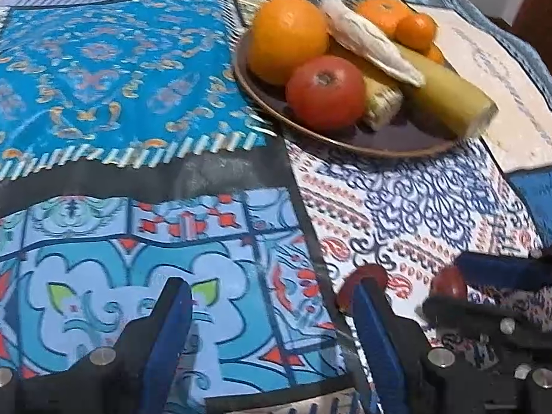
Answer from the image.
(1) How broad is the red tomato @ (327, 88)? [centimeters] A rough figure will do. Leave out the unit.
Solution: 5
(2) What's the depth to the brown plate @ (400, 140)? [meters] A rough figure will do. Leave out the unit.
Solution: 0.25
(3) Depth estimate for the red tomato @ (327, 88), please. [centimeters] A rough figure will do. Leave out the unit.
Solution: 21
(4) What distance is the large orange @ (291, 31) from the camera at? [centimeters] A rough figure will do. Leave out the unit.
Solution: 22
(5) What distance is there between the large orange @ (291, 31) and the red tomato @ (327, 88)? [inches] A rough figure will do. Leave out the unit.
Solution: 2
